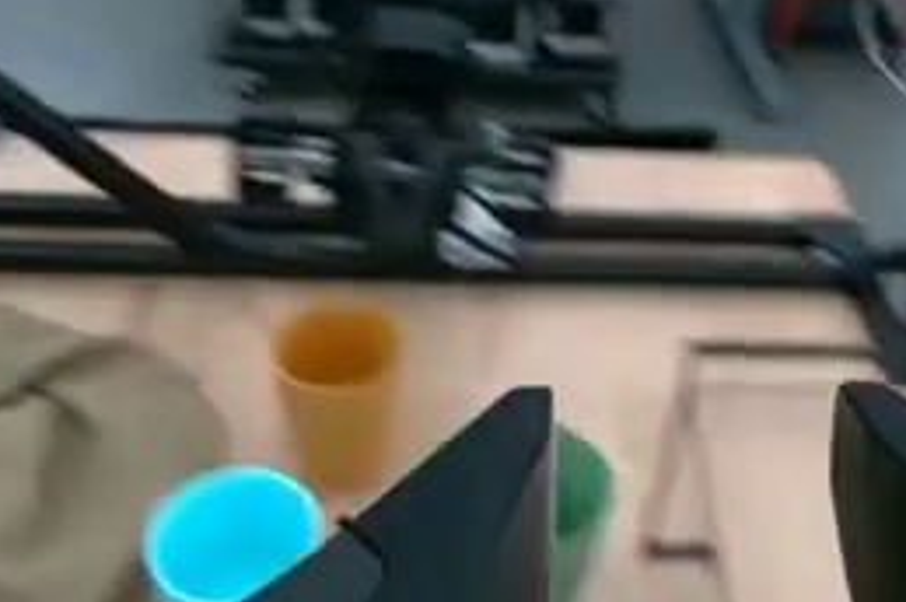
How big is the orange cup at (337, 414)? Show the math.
True size ≈ 11.2 cm
Edge pixels: (337, 309), (337, 491)
Apparent size = 491 - 309 = 182 px
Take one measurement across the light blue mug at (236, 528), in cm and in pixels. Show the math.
True size ≈ 8.6 cm
Edge pixels: (150, 580), (303, 488)
Apparent size = √((303 - 150)² + (580 - 488)²) = 179 px
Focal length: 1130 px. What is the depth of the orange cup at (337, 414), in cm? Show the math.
Distance from the camera = focal length · true size / apparent size = 1130 · 11.2 / 182 = 69.5 cm
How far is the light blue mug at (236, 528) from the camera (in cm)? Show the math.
Distance from the camera = focal length · true size / apparent size = 1130 · 8.6 / 179 = 54.3 cm
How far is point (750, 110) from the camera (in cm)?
263.2
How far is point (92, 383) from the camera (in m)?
0.721
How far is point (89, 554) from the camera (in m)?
0.629
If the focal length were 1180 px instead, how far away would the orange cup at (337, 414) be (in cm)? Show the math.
Distance from the camera = focal length · true size / apparent size = 1180 · 11.2 / 182 = 72.6 cm
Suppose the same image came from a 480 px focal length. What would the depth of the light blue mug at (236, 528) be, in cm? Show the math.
Distance from the camera = focal length · true size / apparent size = 480 · 8.6 / 179 = 23.1 cm
